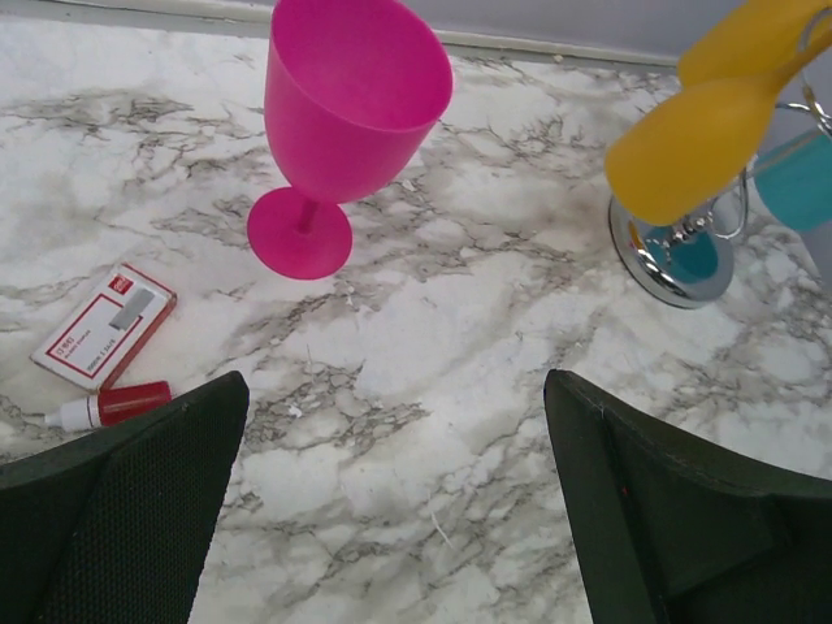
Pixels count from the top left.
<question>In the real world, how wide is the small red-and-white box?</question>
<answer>Roughly 3.9 centimetres.</answer>
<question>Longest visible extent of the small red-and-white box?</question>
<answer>Roughly 7.0 centimetres.</answer>
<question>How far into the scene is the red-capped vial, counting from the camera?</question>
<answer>Roughly 26.8 centimetres.</answer>
